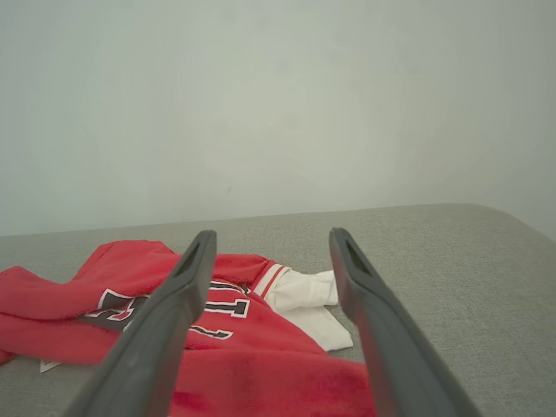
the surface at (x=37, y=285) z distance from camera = 25.6 centimetres
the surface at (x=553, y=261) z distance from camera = 30.0 centimetres
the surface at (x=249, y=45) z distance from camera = 53.5 centimetres
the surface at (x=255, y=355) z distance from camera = 15.3 centimetres
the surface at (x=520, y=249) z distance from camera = 32.6 centimetres
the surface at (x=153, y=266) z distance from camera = 25.4 centimetres
